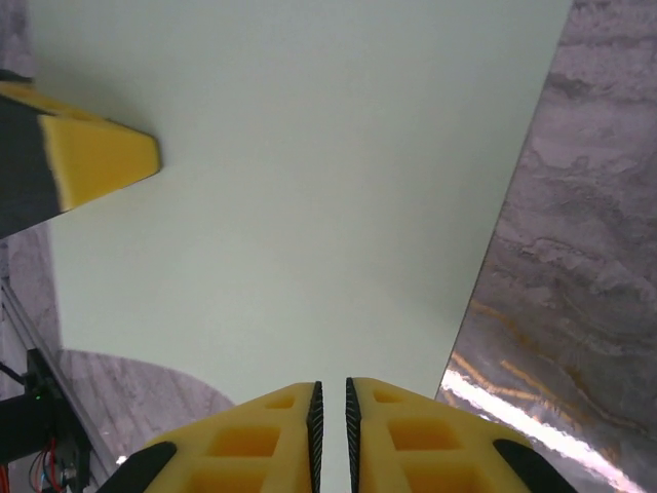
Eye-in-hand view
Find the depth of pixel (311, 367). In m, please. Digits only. 0.155
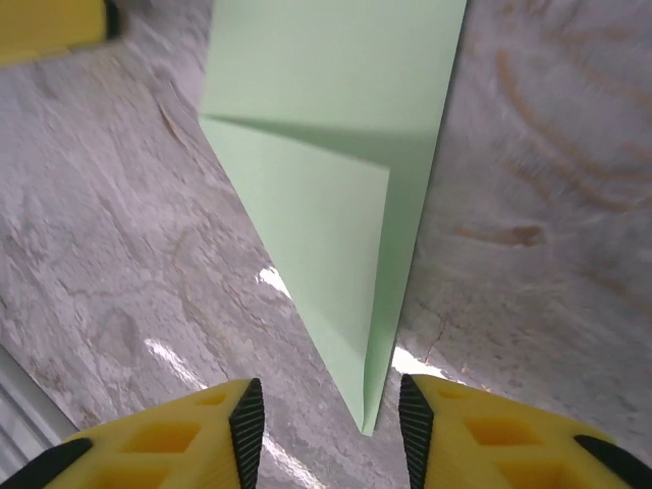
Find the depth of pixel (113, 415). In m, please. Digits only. 0.207
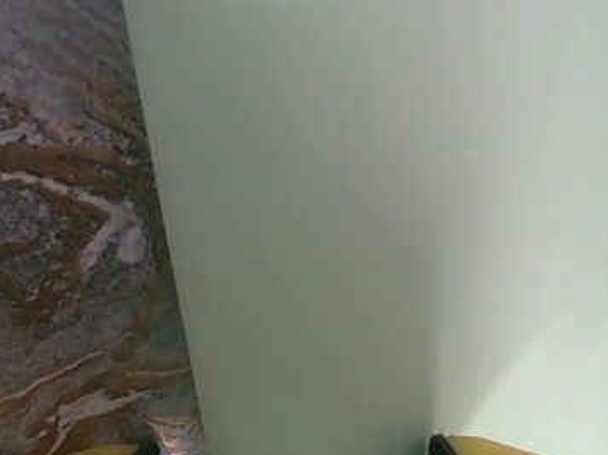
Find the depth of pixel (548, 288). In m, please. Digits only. 0.115
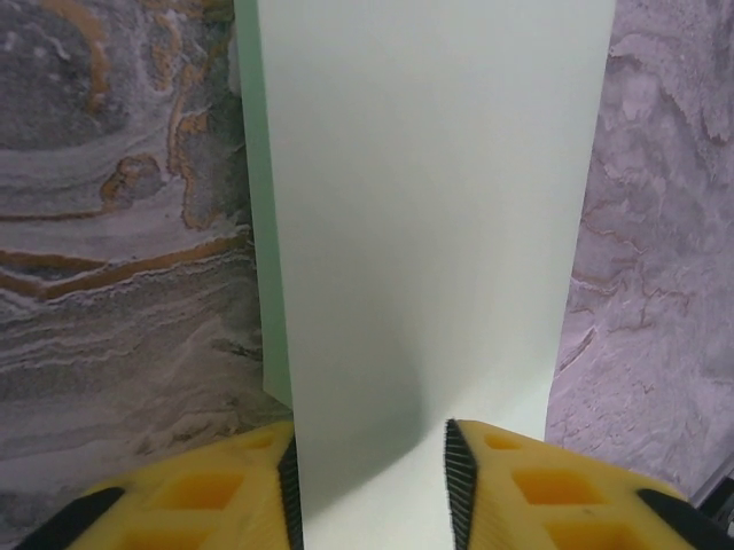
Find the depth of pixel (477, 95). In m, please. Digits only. 0.100
